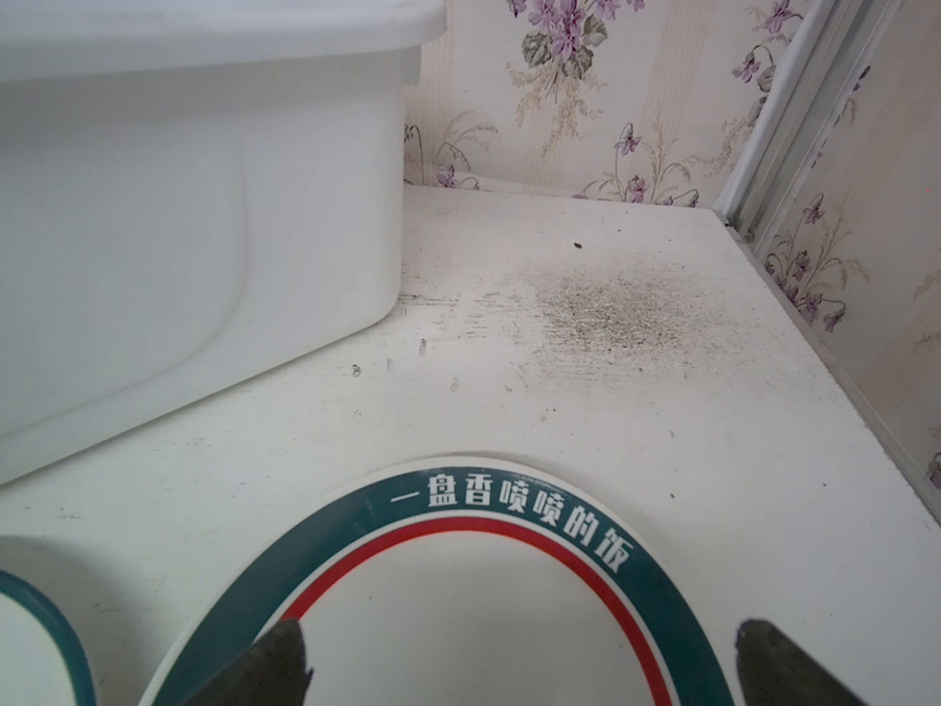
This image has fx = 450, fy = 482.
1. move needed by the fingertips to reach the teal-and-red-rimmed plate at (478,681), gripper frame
Left by 1.3 cm / down by 7.0 cm / forward by 3.6 cm
